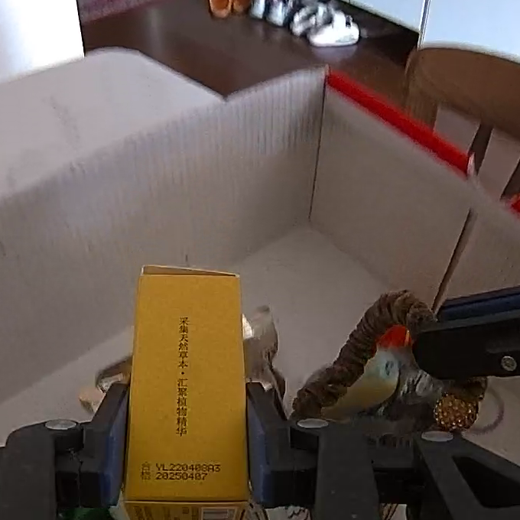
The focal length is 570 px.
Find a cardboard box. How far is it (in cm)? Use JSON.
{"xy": [184, 480], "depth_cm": 12.4}
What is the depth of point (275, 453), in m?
0.11
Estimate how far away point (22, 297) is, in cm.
24.8
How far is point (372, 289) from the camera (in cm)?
31.8
